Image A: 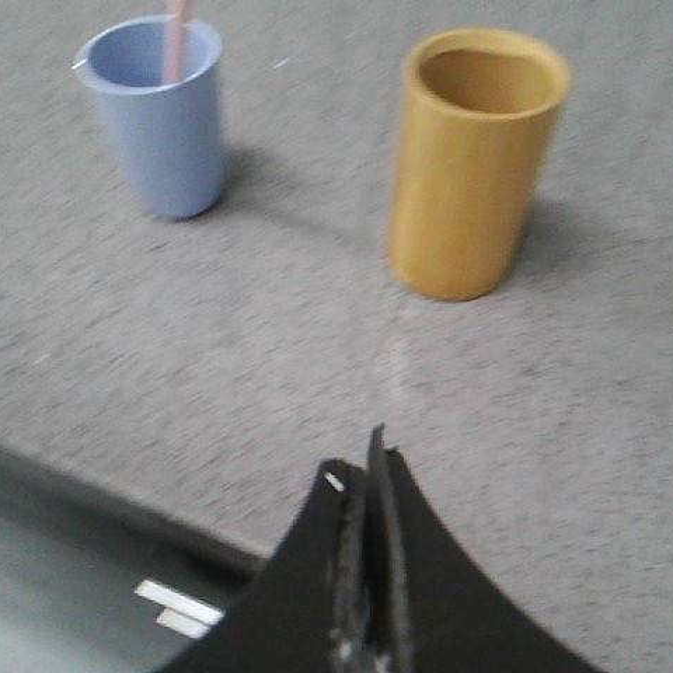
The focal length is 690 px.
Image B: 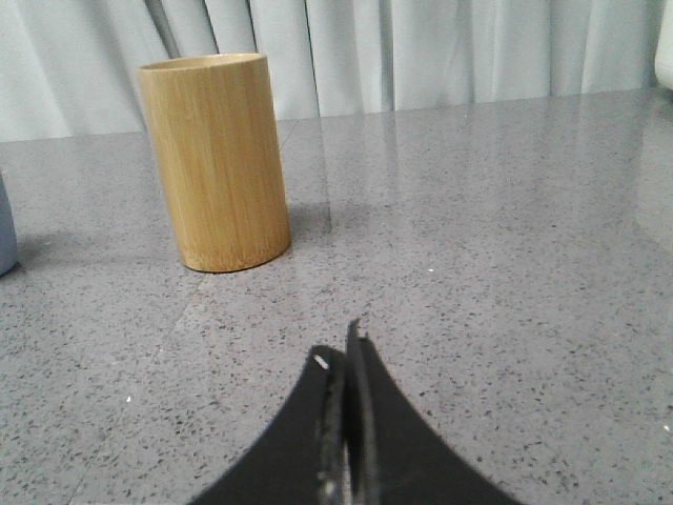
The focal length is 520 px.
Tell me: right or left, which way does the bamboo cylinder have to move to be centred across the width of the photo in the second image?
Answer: right
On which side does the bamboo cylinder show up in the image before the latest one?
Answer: right
